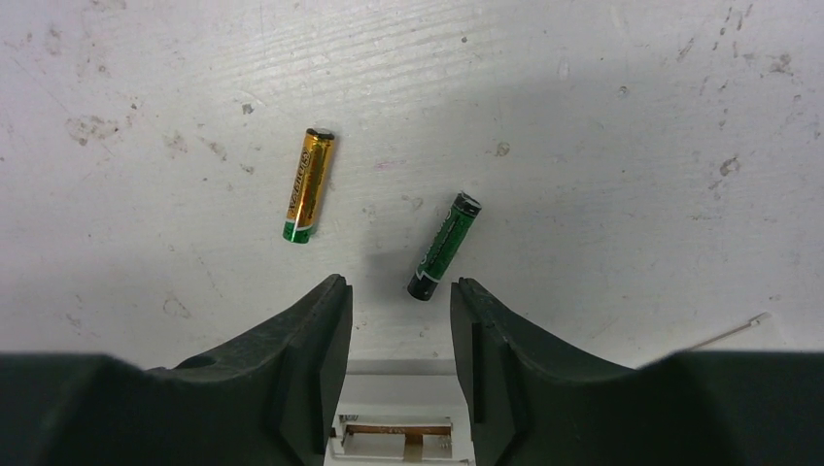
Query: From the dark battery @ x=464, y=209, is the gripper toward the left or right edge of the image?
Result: left
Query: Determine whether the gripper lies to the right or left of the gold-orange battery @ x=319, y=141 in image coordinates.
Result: right
